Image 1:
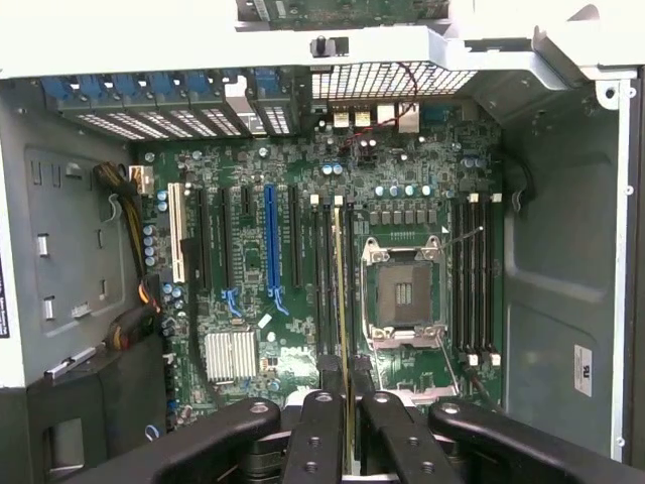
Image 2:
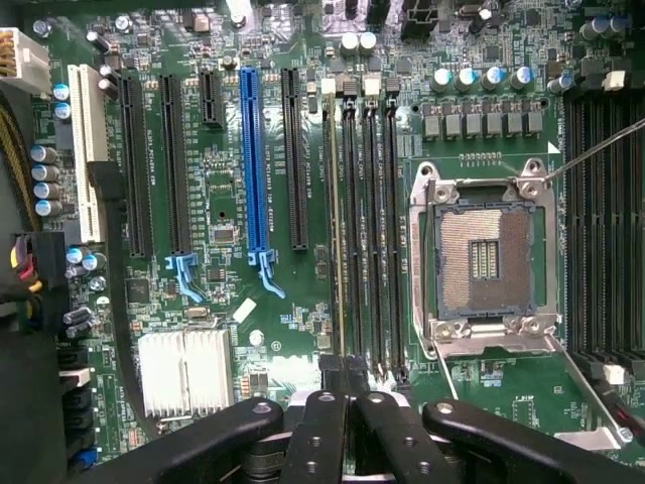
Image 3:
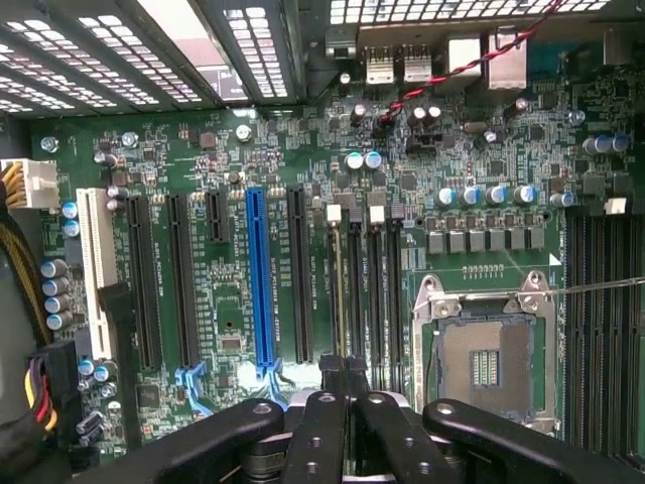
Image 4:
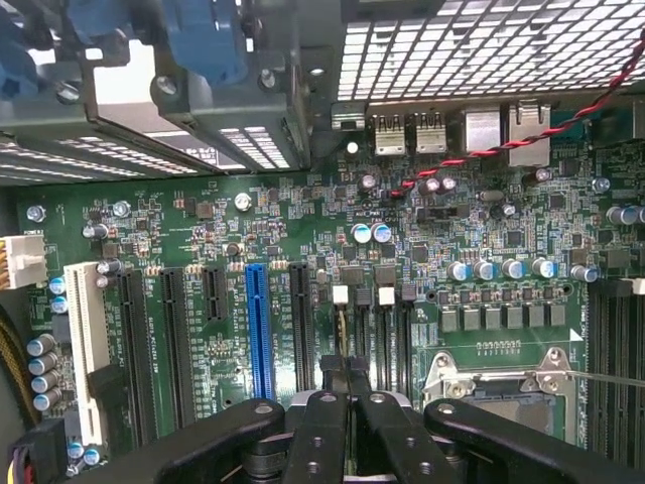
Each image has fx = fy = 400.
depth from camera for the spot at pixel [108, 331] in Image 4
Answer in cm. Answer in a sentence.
Relative to the camera, the spot at pixel [108, 331] in Image 4 sits at a depth of 19.5cm.
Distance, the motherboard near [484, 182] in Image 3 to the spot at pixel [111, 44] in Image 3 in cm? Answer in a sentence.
In the real scene, the motherboard near [484, 182] in Image 3 and the spot at pixel [111, 44] in Image 3 are separated by 17.4cm, point to point.
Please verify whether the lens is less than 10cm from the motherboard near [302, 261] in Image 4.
No.
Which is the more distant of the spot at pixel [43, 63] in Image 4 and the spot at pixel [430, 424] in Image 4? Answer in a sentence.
As for the spot at pixel [43, 63] in Image 4 and the spot at pixel [430, 424] in Image 4, the farther away is the spot at pixel [430, 424] in Image 4.
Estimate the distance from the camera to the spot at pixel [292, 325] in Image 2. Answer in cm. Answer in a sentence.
Looking through the camera, the spot at pixel [292, 325] in Image 2 is about 20.9cm away.
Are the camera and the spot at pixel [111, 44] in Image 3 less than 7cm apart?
No.
